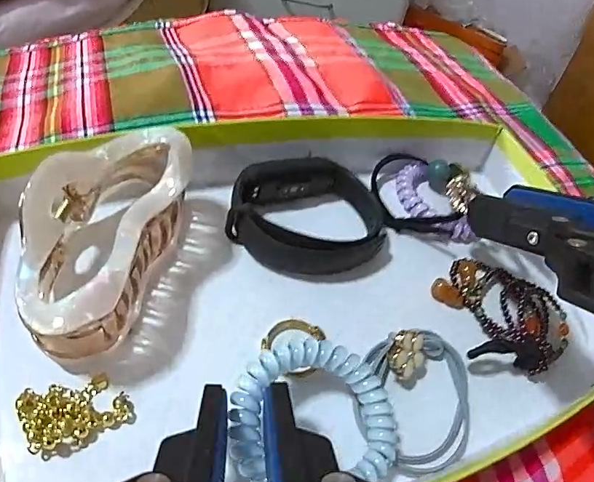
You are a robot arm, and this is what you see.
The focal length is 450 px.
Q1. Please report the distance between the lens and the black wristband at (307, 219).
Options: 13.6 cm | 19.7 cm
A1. 19.7 cm

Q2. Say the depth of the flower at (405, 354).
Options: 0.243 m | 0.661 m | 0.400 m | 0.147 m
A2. 0.147 m

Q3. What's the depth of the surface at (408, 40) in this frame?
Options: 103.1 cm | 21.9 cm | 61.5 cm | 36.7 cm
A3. 36.7 cm

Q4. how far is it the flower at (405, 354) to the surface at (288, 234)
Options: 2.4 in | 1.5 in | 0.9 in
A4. 2.4 in

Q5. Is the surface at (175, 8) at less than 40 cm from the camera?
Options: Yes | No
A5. No

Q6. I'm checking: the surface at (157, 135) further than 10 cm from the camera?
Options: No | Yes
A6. Yes

